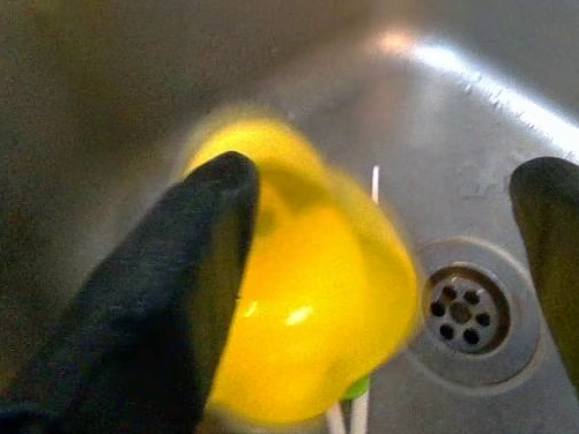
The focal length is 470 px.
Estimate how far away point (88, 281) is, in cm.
6.0
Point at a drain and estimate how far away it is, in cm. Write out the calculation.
Location: (469, 308)
Opposite edges: (467, 267), (467, 353)
Apparent span = 353 − 267 = 86 px
Real span ≈ 4.8 cm
Depth = focal length × real span / apparent span = 470 × 4.8 / 86 = 26.2 cm
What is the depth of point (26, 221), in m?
0.214
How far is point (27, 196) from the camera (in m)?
0.211
